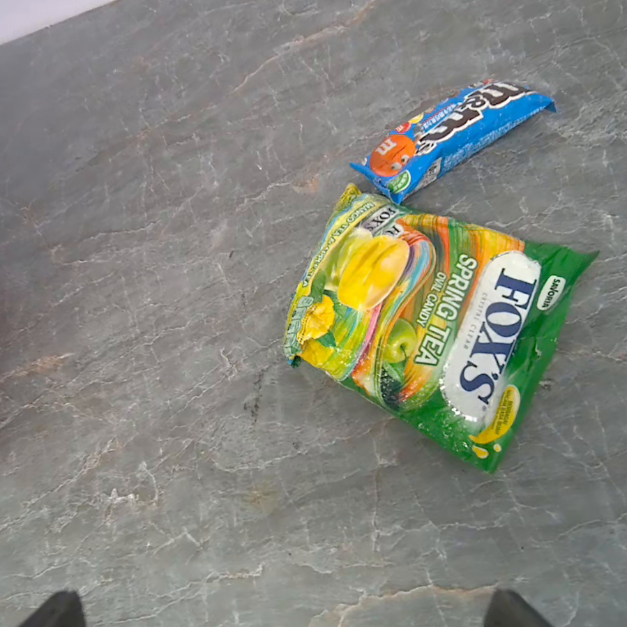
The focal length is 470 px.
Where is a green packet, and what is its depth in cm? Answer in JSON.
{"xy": [431, 303], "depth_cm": 25.6}
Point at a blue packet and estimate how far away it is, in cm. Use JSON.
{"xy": [454, 128], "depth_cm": 29.0}
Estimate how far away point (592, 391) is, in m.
0.25
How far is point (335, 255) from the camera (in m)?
0.28
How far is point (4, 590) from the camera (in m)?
0.31
